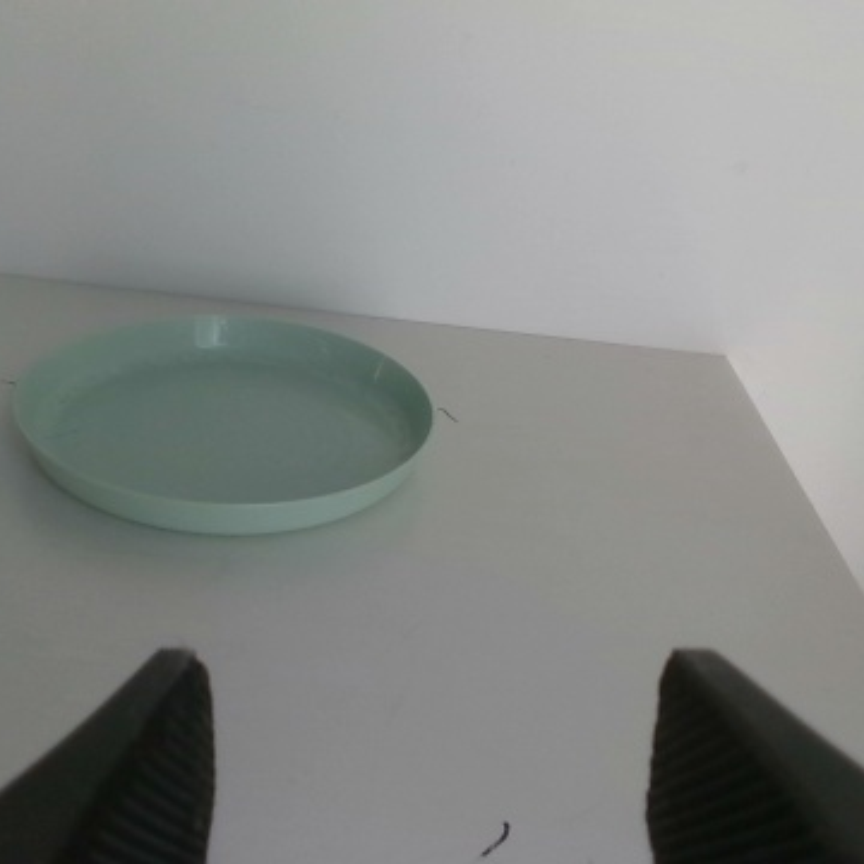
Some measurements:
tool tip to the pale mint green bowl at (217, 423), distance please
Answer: Around 15.4 inches, I'd say.
